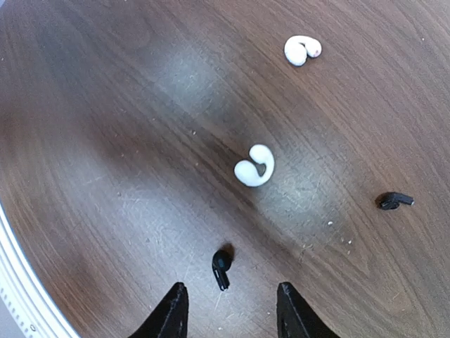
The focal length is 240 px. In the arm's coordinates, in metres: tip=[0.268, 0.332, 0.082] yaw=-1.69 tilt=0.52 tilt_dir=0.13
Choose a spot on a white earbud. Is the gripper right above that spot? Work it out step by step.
White earbud: at (246, 172)
Where the gripper would land: (246, 253)
Error right in the picture ≈ 0.002 m
Error up in the picture ≈ 0.057 m
Picture right, in the arm's axes = (cos(yaw), sin(yaw)) = (cos(-1.69), sin(-1.69)) = (-0.119, -0.993)
Picture up, in the arm's axes = (-sin(yaw), cos(yaw)) = (0.993, -0.119)
Move = error right · picture right + error up · picture up = 0.002 · (-0.119, -0.993) + 0.057 · (0.993, -0.119) = (0.056, -0.009) m
Goal = tip + move = (0.268, 0.332) + (0.056, -0.009) = (0.324, 0.323) m
Distance to move = √(0.056² + (-0.009)²) = 0.057 m
Lined up (within 0.02 m)? 0.057 ≥ 0.02, so no
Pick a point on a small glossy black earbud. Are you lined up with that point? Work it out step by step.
Small glossy black earbud: at (222, 260)
Where the gripper would land: (246, 253)
Error right in the picture ≈ -0.016 m
Error up in the picture ≈ -0.004 m
Picture right, in the arm's axes = (cos(yaw), sin(yaw)) = (cos(-1.69), sin(-1.69)) = (-0.119, -0.993)
Picture up, in the arm's axes = (-sin(yaw), cos(yaw)) = (0.993, -0.119)
Move = error right · picture right + error up · picture up = -0.016 · (-0.119, -0.993) + (-0.004) · (0.993, -0.119) = (-0.002, 0.016) m
Goal = tip + move = (0.268, 0.332) + (-0.002, 0.016) = (0.266, 0.348) m
Distance to move = √((-0.002)² + 0.016²) = 0.016 m
Lined up (within 0.02 m)? 0.016 < 0.02, so yes
